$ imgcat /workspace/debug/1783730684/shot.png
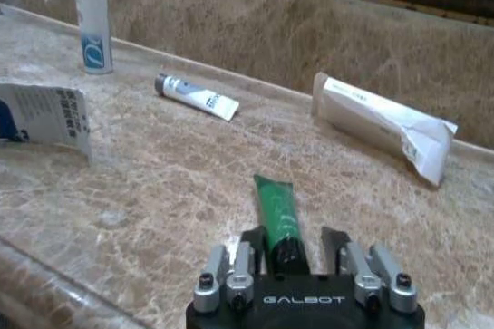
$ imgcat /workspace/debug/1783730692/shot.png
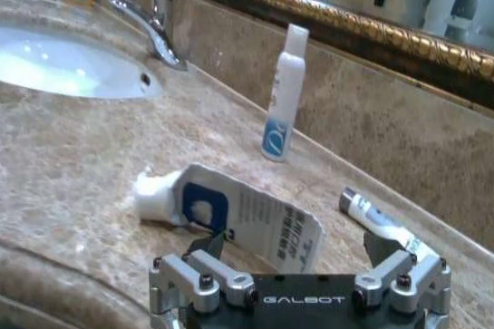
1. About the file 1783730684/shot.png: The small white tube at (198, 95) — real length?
I'd put the small white tube at (198, 95) at 116 mm.
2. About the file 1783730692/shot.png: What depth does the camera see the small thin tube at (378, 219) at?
327 mm from the camera.
